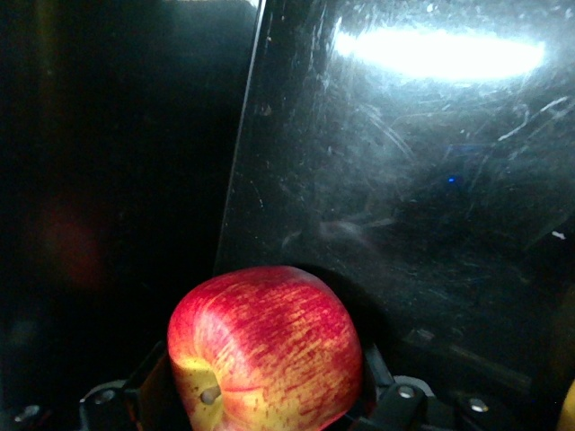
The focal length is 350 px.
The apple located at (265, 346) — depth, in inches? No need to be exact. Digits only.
4

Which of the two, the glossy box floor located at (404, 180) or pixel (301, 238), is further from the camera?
pixel (301, 238)

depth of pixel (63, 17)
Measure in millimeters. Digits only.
96

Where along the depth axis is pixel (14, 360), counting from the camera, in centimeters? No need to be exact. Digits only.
12

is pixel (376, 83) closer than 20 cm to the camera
Yes

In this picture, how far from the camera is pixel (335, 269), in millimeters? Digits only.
157

